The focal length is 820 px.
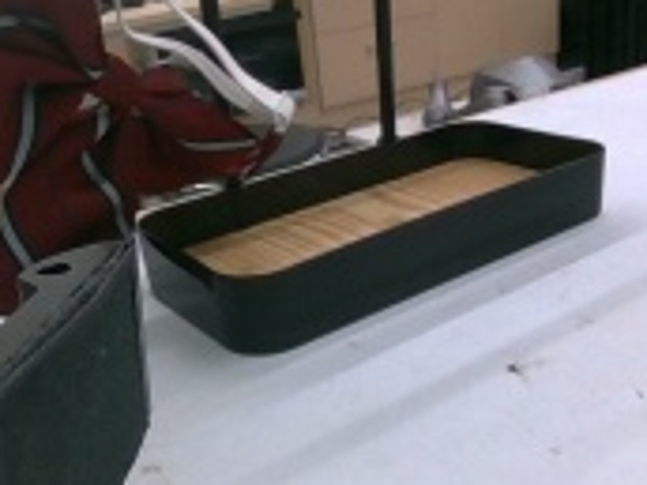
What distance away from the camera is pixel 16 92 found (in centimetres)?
26.7

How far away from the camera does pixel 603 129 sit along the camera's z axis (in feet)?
1.656

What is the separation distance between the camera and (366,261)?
0.297m

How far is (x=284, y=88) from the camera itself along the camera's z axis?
3139 mm

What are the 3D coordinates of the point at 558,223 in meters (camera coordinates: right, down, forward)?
(0.104, -0.008, 0.356)

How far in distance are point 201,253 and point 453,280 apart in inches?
4.31

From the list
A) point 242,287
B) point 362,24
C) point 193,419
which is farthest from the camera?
point 362,24

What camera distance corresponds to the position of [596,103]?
574 mm

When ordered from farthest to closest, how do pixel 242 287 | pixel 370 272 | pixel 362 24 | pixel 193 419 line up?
pixel 362 24 > pixel 370 272 > pixel 242 287 > pixel 193 419

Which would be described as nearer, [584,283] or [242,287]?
[242,287]

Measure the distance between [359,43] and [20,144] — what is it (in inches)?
118.74

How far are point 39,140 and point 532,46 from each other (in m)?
3.625

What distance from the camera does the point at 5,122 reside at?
10.58 inches

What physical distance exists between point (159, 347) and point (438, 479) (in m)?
0.128

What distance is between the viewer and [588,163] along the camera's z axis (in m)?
0.357

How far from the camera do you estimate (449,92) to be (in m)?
3.400

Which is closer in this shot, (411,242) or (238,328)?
(238,328)

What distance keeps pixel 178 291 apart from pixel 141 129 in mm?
62

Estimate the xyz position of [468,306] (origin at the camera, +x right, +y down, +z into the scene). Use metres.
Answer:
(0.055, 0.024, 0.305)

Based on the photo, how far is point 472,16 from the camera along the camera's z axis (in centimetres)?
343.6

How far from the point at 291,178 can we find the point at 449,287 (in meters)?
0.105

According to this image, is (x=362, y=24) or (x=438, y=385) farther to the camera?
(x=362, y=24)

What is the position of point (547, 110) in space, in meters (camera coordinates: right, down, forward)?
(0.157, -0.092, 0.566)
